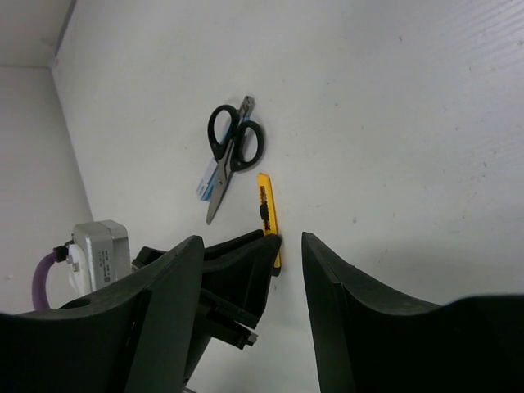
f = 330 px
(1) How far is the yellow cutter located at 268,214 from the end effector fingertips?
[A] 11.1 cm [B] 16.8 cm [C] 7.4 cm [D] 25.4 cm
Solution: [B]
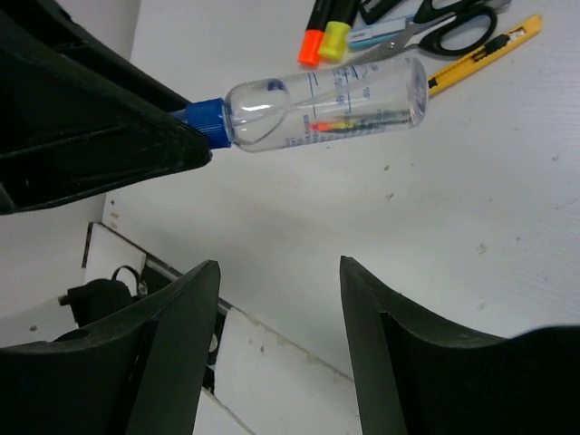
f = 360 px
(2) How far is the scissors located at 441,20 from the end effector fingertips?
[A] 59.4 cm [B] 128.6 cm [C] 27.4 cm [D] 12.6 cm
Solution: [C]
